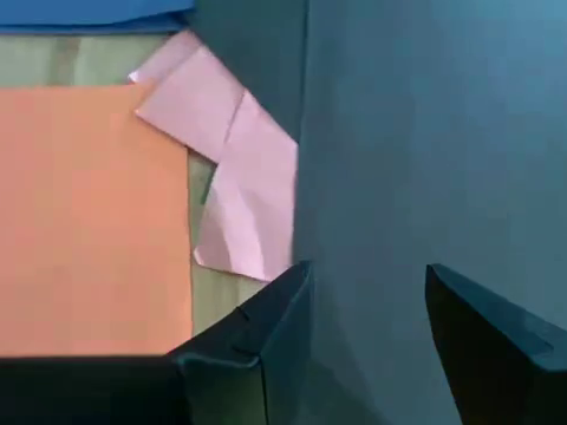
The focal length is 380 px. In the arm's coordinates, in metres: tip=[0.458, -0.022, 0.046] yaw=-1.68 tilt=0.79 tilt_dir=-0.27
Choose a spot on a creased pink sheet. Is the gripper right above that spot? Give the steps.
Creased pink sheet: pixel (236, 177)
Spot straight below the gripper: (338, 313)
Offset right in the picture ≈ -0.049 m
Offset up in the picture ≈ 0.061 m
Picture right, in the arm's axes = (cos(yaw), sin(yaw)) = (cos(-1.68), sin(-1.68)) = (-0.109, -0.994)
Picture up, in the arm's axes = (-sin(yaw), cos(yaw)) = (0.994, -0.109)
Move = offset right × picture right + offset up × picture up = -0.049 × (-0.109, -0.994) + 0.061 × (0.994, -0.109) = (0.066, 0.042) m
Goal = tip + move = (0.458, -0.022) + (0.066, 0.042) = (0.524, 0.020) m
Distance to move = √(0.066² + 0.042²) = 0.078 m
Lined up (within 0.02 m)? 0.078 ≥ 0.02, so no
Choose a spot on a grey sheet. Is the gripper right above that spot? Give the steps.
Grey sheet: pixel (477, 154)
Spot straight below the gripper: (338, 313)
Offset right in the picture ≈ 0.077 m
Offset up in the picture ≈ 0.087 m
Picture right, in the arm's axes = (cos(yaw), sin(yaw)) = (cos(-1.68), sin(-1.68)) = (-0.109, -0.994)
Picture up, in the arm's axes = (-sin(yaw), cos(yaw)) = (0.994, -0.109)
Move = offset right × picture right + offset up × picture up = 0.077 × (-0.109, -0.994) + 0.087 × (0.994, -0.109) = (0.078, -0.086) m
Goal = tip + move = (0.458, -0.022) + (0.078, -0.086) = (0.536, -0.108) m
Distance to move = √(0.078² + (-0.086)²) = 0.116 m
Lined up (within 0.02 m)? 0.116 ≥ 0.02, so no
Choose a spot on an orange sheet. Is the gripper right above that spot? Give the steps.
Orange sheet: pixel (71, 213)
Spot straight below the gripper: (338, 313)
Offset right in the picture ≈ -0.116 m
Offset up in the picture ≈ 0.039 m
Picture right, in the arm's axes = (cos(yaw), sin(yaw)) = (cos(-1.68), sin(-1.68)) = (-0.109, -0.994)
Picture up, in the arm's axes = (-sin(yaw), cos(yaw)) = (0.994, -0.109)
Move = offset right × picture right + offset up × picture up = -0.116 × (-0.109, -0.994) + 0.039 × (0.994, -0.109) = (0.051, 0.111) m
Goal = tip + move = (0.458, -0.022) + (0.051, 0.111) = (0.509, 0.089) m
Distance to move = √(0.051² + 0.111²) = 0.122 m
Lined up (within 0.02 m)? 0.122 ≥ 0.02, so no
